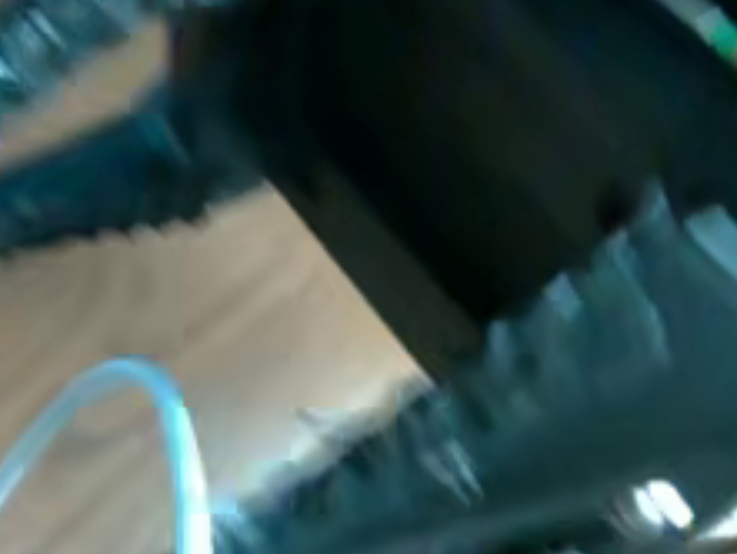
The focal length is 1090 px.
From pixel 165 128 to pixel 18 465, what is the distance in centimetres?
35.7

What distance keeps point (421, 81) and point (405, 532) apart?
5.8cm

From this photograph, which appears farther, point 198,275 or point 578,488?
point 198,275

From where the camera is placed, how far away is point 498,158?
129 millimetres

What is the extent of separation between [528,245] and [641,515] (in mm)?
41

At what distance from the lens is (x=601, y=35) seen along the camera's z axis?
0.114 meters

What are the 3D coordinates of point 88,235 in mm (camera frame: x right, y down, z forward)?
(-41, -6, 153)

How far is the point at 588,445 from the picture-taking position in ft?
0.321

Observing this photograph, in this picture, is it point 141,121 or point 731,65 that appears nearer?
point 731,65

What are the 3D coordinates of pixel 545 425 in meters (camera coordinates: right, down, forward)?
(0.015, 0.013, 0.099)

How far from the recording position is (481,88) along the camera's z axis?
0.125 metres

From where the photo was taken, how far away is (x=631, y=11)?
115 millimetres

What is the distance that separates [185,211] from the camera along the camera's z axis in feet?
0.543

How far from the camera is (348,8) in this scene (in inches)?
5.48

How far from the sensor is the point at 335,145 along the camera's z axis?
0.156m

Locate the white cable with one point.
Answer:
(191,515)

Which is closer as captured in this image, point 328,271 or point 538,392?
point 538,392
